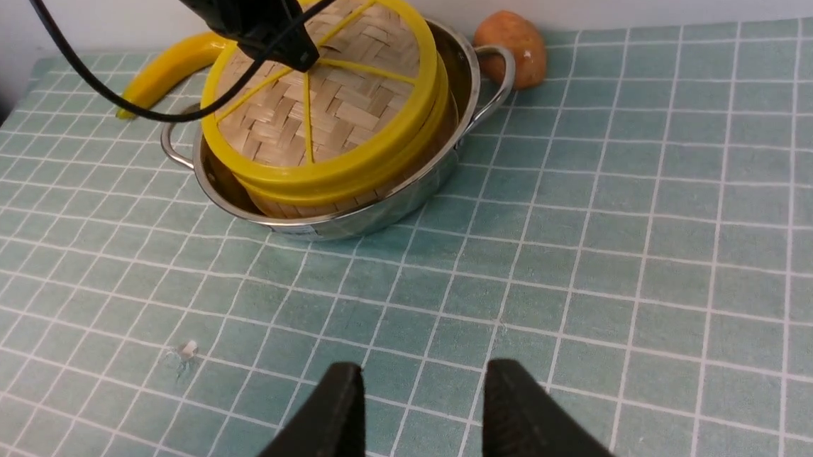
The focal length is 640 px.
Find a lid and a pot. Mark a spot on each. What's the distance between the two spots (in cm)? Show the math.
Lid: at (291, 149), depth ≈ 55.8 cm
Pot: at (358, 221), depth ≈ 56.0 cm
Gap in the image plane ≈ 8.5 cm
Depth gap = 56.0 - 55.8 = 0.2 cm
Straight-line distance = sqrt(gap in the image plane^2 + depth gap^2) = sqrt(8.5^2 + 0.2^2) = 8.5 cm
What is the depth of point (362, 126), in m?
0.549
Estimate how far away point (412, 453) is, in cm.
46.9
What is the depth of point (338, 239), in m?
0.593
